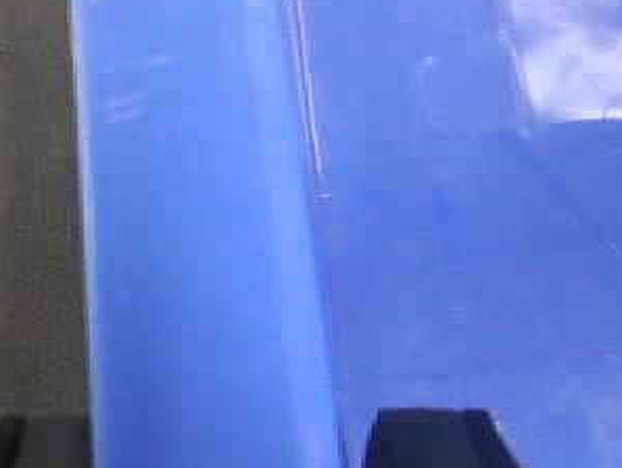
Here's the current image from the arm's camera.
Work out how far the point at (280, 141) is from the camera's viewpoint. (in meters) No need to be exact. about 0.10 meters
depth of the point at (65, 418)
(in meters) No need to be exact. about 0.11 meters
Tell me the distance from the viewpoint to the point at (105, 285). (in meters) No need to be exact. about 0.10 meters
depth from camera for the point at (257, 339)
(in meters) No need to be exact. about 0.09 meters
